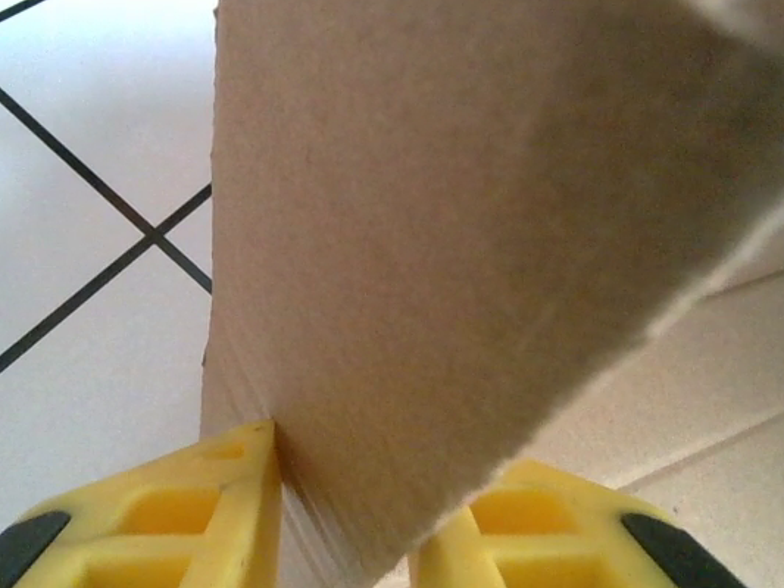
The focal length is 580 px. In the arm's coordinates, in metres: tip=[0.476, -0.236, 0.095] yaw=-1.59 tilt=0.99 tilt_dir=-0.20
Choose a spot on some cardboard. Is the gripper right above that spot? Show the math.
Cardboard: at (509, 108)
Spot straight below the gripper: (344, 451)
Error right in the picture ≈ -0.005 m, ignoring height (the point only appears right of the landing spot because of the viewpoint)
Error up in the picture ≈ 0.016 m
Picture right, in the arm's axes = (cos(yaw), sin(yaw)) = (cos(-1.59), sin(-1.59)) = (-0.019, -1.000)
Picture up, in the arm's axes = (-sin(yaw), cos(yaw)) = (1.000, -0.019)
Move = error right × picture right + error up × picture up = -0.005 × (-0.019, -1.000) + 0.016 × (1.000, -0.019) = (0.016, 0.005) m
Target = tip + move = (0.476, -0.236) + (0.016, 0.005) = (0.492, -0.231) m
Length of the move = √(0.016² + 0.005²) = 0.017 m
Lined up (within 0.02 m)? 0.017 < 0.02, so yes
